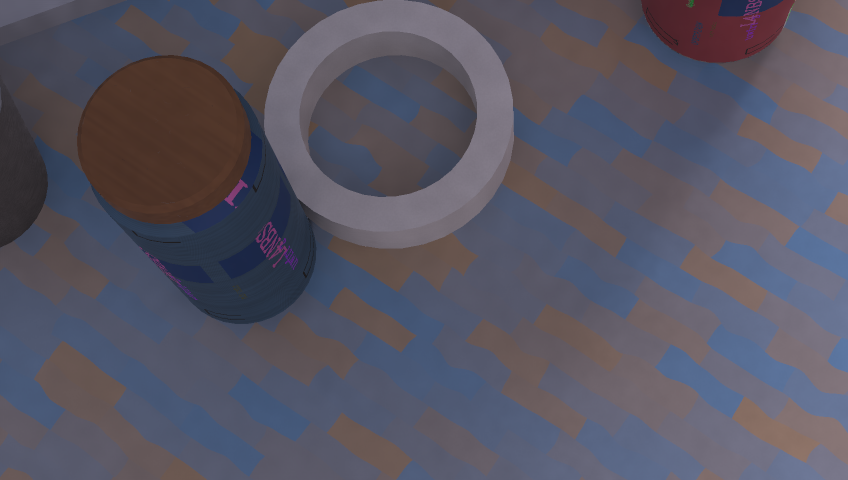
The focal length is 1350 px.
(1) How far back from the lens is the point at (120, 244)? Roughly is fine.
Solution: In camera coordinates, the point at (120, 244) has a depth of 588 mm.
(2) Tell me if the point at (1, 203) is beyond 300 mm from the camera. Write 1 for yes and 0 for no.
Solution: 1
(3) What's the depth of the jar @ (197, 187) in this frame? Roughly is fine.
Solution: The jar @ (197, 187) has a depth from the camera of 435 mm.
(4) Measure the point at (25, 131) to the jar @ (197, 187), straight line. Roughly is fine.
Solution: The distance of the point at (25, 131) from the jar @ (197, 187) is about 158 mm.
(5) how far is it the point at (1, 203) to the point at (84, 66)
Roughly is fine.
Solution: The direct distance between the point at (1, 203) and the point at (84, 66) works out to 94 mm.
